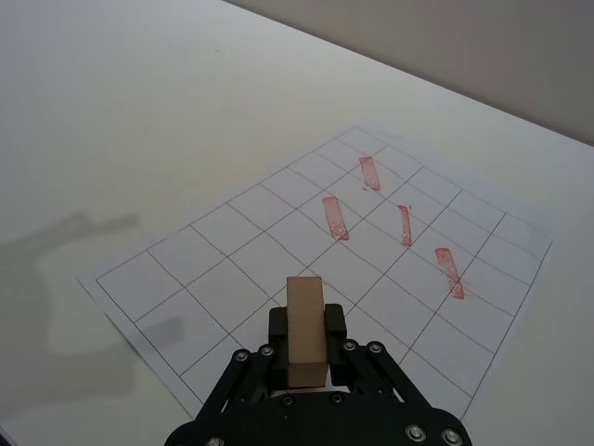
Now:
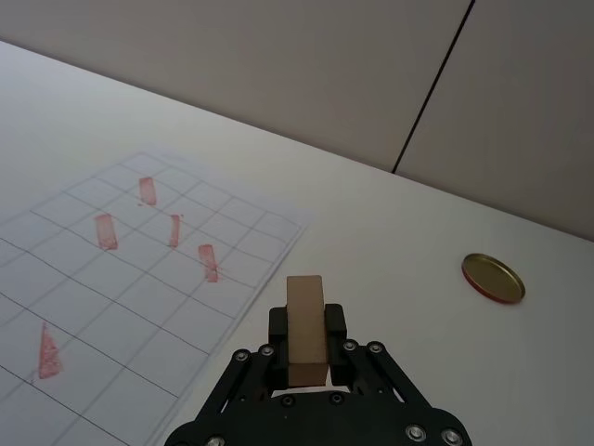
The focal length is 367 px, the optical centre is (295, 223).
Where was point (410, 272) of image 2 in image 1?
out of view
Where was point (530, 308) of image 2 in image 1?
out of view
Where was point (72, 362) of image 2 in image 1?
hidden
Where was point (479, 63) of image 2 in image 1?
out of view
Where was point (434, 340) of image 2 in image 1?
out of view
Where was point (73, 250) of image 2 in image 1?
[306, 236]
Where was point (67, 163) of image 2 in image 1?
[286, 134]
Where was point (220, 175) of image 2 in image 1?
[444, 160]
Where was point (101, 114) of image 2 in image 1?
[309, 80]
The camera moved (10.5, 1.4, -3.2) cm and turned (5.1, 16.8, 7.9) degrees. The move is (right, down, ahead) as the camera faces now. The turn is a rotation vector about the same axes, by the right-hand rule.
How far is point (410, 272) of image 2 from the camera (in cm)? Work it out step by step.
Match in image 1: out of view, so can't triangulate
Depth by eye ≈ 34.1 cm
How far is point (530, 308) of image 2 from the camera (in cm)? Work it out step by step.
Match in image 1: out of view, so can't triangulate
Depth by eye ≈ 34.4 cm
